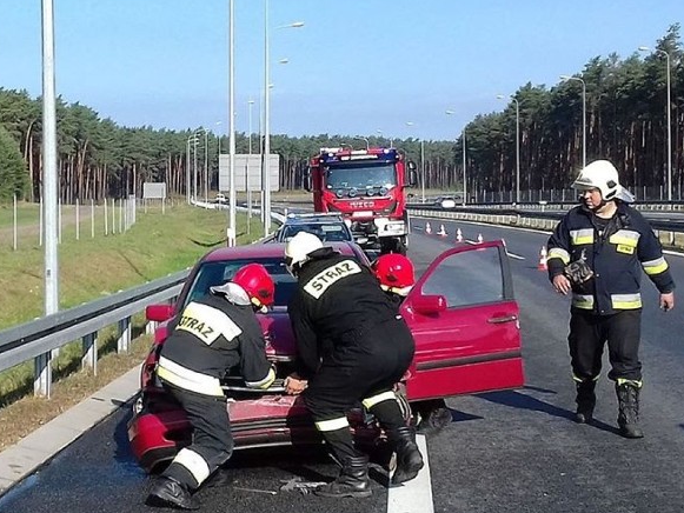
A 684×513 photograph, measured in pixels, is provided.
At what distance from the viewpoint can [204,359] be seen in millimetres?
6566

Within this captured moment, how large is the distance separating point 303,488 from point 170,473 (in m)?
0.87

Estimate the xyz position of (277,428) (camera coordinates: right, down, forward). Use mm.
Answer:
(-388, 1032, 7008)

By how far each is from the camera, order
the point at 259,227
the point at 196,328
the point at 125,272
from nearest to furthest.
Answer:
the point at 196,328 → the point at 125,272 → the point at 259,227

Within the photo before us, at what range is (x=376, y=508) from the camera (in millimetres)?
6406

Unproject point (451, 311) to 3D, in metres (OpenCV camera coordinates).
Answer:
(0.75, 0.38, 8.10)

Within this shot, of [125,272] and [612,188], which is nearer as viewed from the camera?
[612,188]

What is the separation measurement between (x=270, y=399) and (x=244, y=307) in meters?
0.68

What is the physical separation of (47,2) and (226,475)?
666cm

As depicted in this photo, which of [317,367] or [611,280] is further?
[611,280]

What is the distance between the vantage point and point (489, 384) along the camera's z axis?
8019 mm

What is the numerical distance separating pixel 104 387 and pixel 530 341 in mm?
5354

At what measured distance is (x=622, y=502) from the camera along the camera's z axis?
252 inches

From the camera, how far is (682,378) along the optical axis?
35.2 ft

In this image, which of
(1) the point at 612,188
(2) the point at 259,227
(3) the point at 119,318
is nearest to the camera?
(1) the point at 612,188

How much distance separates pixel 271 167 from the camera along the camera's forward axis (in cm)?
6289

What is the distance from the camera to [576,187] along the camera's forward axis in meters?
8.53

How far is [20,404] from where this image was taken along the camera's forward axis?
9.65 meters

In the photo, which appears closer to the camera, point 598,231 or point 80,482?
point 80,482

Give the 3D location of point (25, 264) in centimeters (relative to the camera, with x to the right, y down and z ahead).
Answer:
(-641, 15, 2367)

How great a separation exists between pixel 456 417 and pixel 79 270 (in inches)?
677

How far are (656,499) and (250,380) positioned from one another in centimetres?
235

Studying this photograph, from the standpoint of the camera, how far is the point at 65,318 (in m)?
10.2
